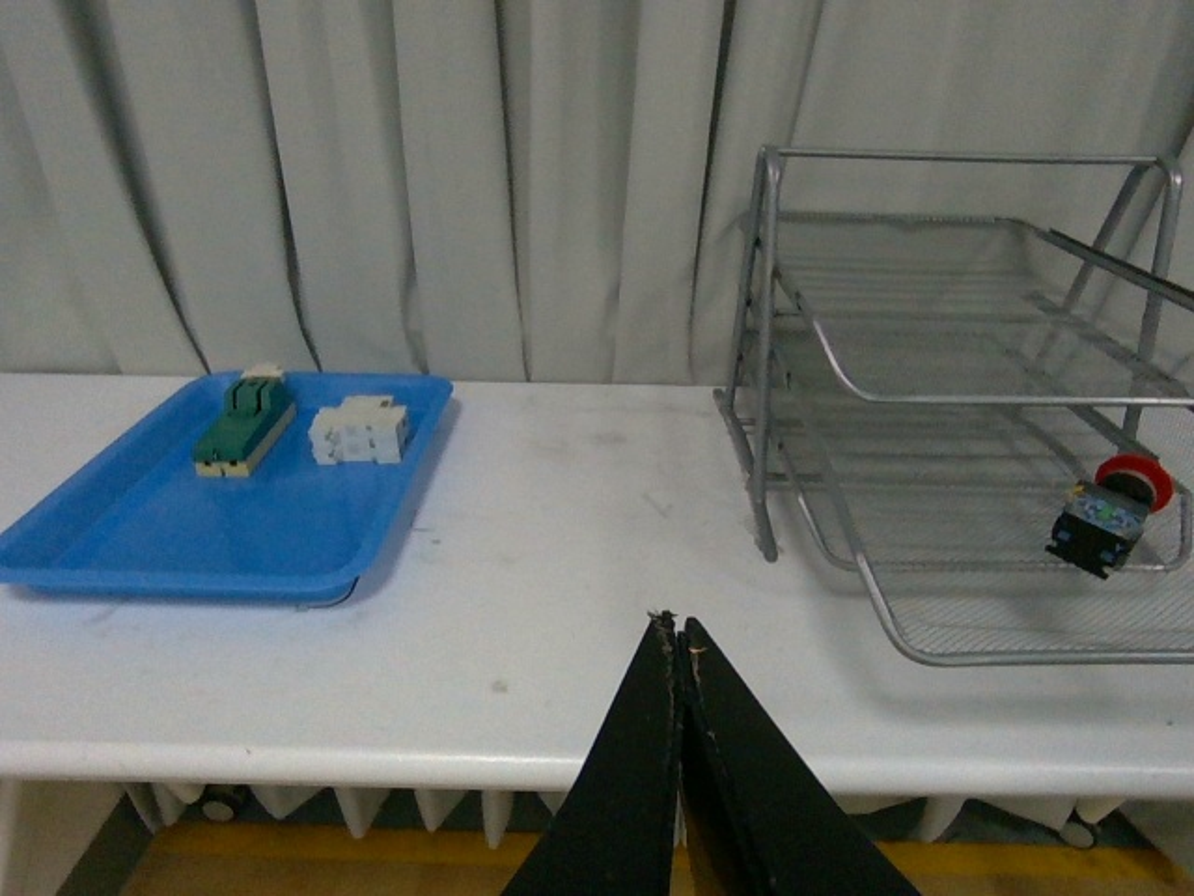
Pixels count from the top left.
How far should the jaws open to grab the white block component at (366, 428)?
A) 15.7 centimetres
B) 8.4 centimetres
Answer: B
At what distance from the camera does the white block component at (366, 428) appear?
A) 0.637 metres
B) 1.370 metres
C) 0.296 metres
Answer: A
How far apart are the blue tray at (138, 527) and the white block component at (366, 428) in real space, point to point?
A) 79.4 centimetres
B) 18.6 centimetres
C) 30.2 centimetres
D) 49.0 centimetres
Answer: B
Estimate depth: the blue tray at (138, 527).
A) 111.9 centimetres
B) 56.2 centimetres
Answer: B
